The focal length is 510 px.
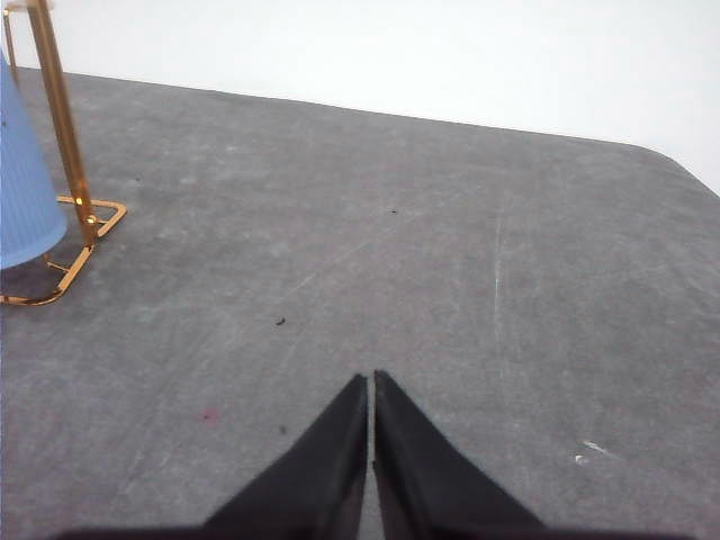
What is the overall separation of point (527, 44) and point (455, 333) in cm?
46.2

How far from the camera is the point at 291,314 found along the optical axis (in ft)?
1.05

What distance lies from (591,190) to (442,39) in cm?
26.1

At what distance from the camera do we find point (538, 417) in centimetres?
27.4

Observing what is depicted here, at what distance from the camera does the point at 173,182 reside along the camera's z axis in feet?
1.48

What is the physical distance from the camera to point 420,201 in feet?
1.57

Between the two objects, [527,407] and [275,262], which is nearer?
[527,407]

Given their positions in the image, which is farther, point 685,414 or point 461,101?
point 461,101

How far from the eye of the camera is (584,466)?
252mm

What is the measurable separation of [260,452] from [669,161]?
669 millimetres

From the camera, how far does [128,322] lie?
297 millimetres

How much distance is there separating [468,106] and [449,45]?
0.263 feet

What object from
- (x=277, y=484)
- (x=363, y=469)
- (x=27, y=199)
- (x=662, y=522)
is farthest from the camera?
(x=27, y=199)

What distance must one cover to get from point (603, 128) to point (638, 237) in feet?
0.89

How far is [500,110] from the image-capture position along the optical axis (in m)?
0.68

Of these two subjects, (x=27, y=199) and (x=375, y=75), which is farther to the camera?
(x=375, y=75)

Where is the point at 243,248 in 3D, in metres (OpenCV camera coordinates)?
(-0.093, -0.015, 0.377)

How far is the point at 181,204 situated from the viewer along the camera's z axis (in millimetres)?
419

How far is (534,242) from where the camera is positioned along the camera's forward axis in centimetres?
43.8

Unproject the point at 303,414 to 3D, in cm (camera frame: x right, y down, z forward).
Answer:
(-3.4, 7.4, 25.7)

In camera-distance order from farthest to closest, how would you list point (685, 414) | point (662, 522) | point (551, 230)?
point (551, 230), point (685, 414), point (662, 522)

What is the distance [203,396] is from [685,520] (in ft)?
0.78

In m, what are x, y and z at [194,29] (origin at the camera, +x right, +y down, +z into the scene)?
(-0.221, -0.301, 0.644)
